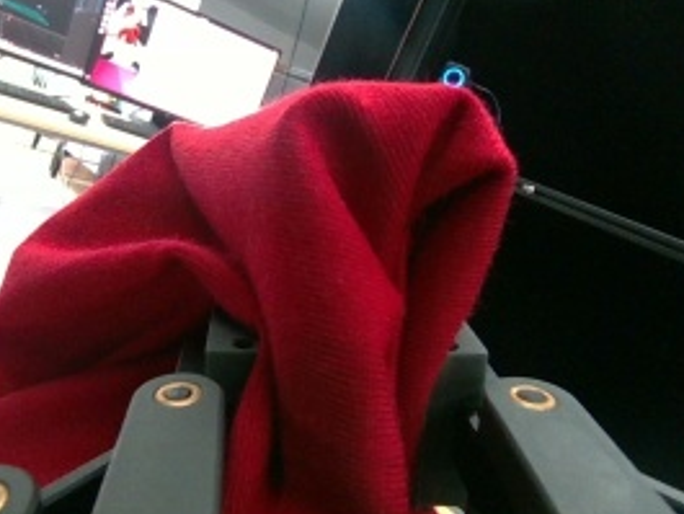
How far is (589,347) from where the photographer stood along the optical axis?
52.74 inches

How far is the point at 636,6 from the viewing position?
4.485 ft

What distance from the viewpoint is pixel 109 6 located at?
172.1cm

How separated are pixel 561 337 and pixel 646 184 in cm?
38.4

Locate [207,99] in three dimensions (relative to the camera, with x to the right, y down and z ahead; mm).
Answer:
(-481, -561, 1960)

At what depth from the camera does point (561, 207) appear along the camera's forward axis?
1.369 metres

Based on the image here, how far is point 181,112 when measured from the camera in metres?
1.939

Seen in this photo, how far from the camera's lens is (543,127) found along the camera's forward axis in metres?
1.495

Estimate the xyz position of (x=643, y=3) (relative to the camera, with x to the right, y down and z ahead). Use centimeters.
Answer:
(66.8, -56.6, 135.6)

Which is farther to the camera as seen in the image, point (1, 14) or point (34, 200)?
point (34, 200)

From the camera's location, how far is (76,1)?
1.646 meters

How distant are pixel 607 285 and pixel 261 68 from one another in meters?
1.328

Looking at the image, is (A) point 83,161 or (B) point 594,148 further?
(A) point 83,161

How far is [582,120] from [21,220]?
5.583 feet

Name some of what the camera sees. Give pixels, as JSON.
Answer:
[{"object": "fabric", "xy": [308, 285]}]

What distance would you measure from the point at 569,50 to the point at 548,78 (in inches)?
3.00

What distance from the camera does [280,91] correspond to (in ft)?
6.449

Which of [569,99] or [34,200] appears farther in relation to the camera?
[34,200]
